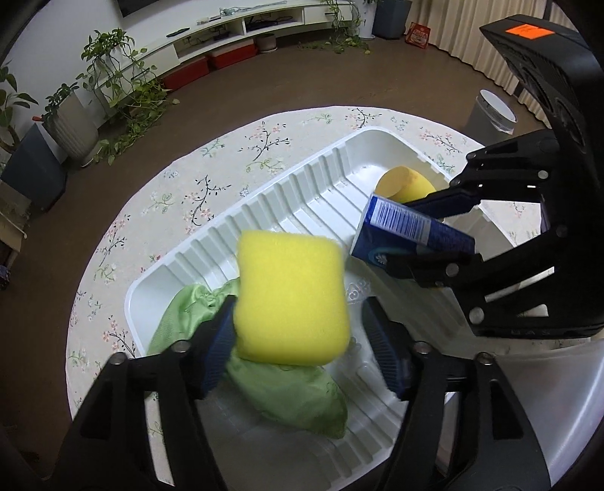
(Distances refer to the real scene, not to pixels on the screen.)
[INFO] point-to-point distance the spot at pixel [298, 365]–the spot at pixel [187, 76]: 1787 mm
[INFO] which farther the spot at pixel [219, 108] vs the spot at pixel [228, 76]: The spot at pixel [228, 76]
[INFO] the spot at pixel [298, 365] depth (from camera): 104 mm
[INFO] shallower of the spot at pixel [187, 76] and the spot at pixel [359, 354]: The spot at pixel [359, 354]
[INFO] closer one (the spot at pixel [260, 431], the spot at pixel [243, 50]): The spot at pixel [260, 431]
